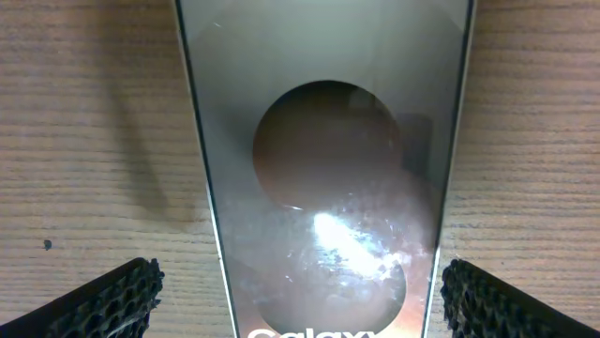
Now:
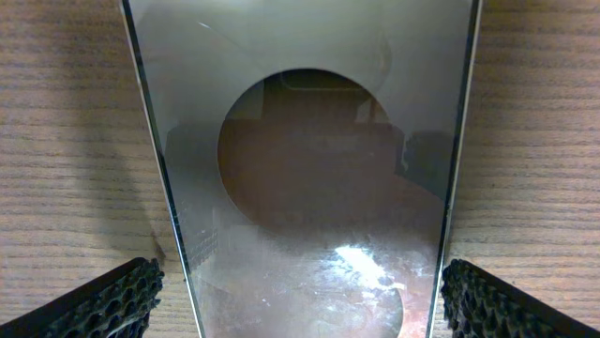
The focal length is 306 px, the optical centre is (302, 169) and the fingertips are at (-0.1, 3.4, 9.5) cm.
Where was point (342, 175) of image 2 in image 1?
[354, 169]
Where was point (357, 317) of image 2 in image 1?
[366, 292]
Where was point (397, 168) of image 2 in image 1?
[400, 163]
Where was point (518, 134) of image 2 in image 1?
[505, 134]
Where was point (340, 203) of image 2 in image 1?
[352, 193]
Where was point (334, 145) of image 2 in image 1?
[347, 144]
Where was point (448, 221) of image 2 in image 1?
[445, 209]
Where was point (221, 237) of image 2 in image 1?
[252, 220]
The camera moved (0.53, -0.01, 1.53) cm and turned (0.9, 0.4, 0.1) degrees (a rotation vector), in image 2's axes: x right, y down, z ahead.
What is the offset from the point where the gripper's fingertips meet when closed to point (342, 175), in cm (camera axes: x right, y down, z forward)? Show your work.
Match in image 1: (354, 169)
Lens distortion: small, but there's too little parallax to triangulate reliably
Depth by eye ≈ 8.5 cm
Right of the camera = (x - centre x) × depth / focal length = (342 - 302) × 8.5 / 306 = 1.1 cm
Down from the camera = (y - centre y) × depth / focal length = (175 - 169) × 8.5 / 306 = 0.2 cm
From the fingertips = (right, down, depth) - fingertips = (1.1, 0.2, 8.5) - (-0.1, 3.4, 9.5) = (1.2, -3.2, -1.0) cm
Between the fingers? no
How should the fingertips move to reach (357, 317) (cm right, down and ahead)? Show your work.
Match in image 1: (366, 292)
Lens distortion: small
With the camera's turn undone = (366, 292) rotated by (-0.9, -0.4, -0.1) degrees = (364, 297)
Parallax in y = 297 - 317 = -20 px
Pixels from centre = 297 - 169 = 128 px
Depth = (focal length × move down - pixels from centre × move ahead) / parallax = (306 × (-0.01) - 128 × 1.53) / (-20) = (-3.06 - 195.84) / (-20) = -198.9 / (-20) = 9.9 cm
Right of the camera = (x - centre x) × depth / focal length = (357 - 302) × 9.9 / 306 = 1.8 cm
Down from the camera = (y - centre y) × depth / focal length = (317 - 169) × 9.9 / 306 = 4.8 cm
From the fingertips = (right, down, depth) - fingertips = (1.8, 4.8, 9.9) - (-0.1, 3.4, 9.5) = (1.9, 1.4, 0.4) cm
Between the fingers? maybe
